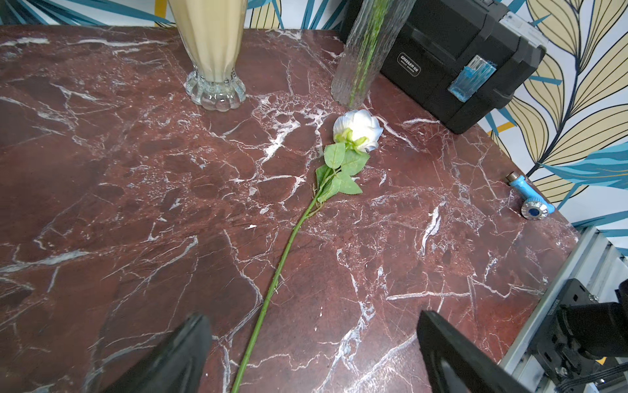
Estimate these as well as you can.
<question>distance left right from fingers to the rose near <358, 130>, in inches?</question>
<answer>About 3in to the right.</answer>
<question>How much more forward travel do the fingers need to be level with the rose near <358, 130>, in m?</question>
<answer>About 0.29m.</answer>
